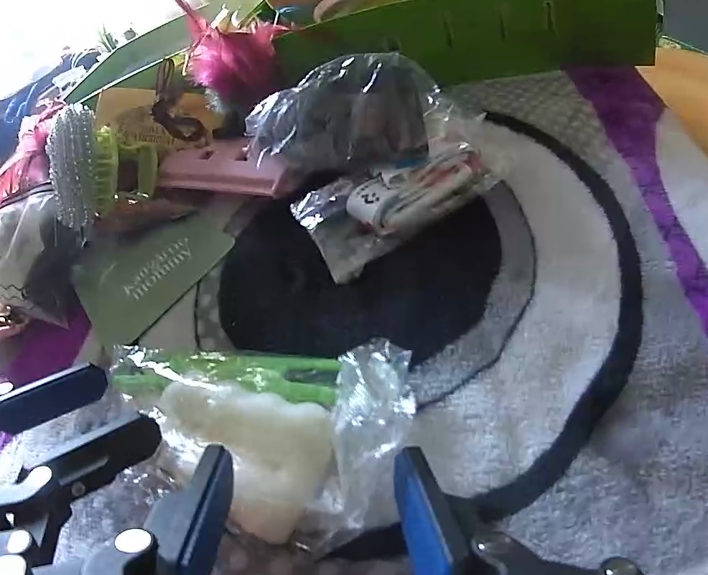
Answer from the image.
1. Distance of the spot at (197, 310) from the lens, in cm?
Maybe 19.8 cm.
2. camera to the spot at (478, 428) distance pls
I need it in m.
Looks like 0.129 m.
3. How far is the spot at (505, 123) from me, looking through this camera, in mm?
Somewhere near 220 mm.
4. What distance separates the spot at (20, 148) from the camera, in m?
Around 0.223 m.
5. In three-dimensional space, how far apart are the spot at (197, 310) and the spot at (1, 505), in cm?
That's roughly 12.7 cm.
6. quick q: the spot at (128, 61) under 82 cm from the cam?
yes
